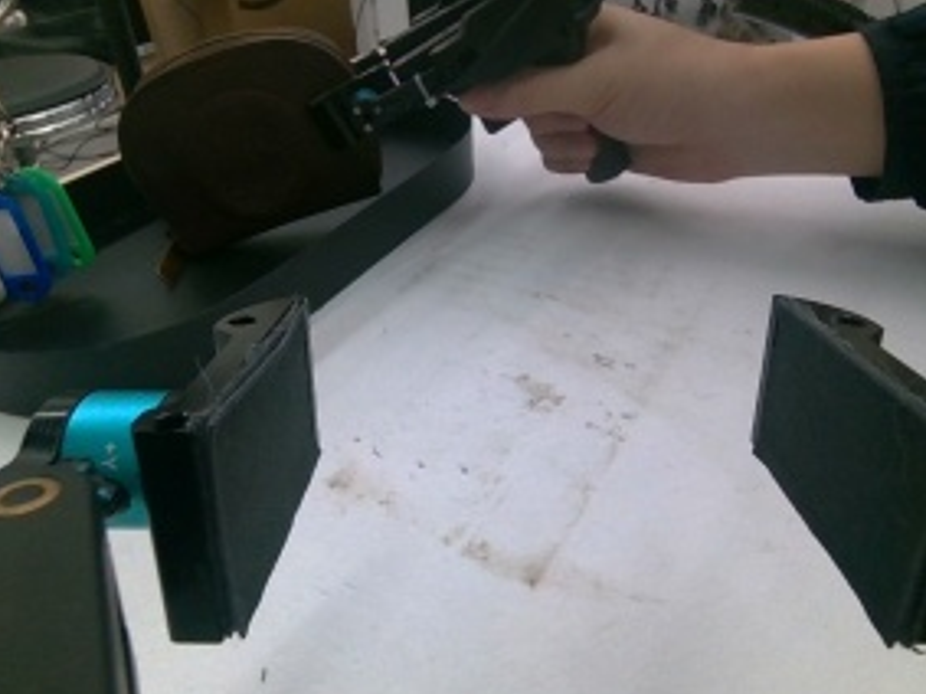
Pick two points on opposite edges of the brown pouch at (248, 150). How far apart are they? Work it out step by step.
Actual size ~ 8.1 cm
Endpoints: (210, 40), (274, 223)
Size in pixels = sqrt((274 - 210)**2 + (223 - 40)**2) = 194 px
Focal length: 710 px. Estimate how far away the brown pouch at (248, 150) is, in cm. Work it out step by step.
Distance = focal length * actual size / size in pixels = 710 * 8.1 / 194 = 29.6 cm
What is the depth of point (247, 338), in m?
0.094
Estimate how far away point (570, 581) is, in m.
0.193
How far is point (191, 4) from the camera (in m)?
2.452
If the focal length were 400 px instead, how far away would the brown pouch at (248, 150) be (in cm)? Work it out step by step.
Distance = focal length * actual size / size in pixels = 400 * 8.1 / 194 = 16.7 cm
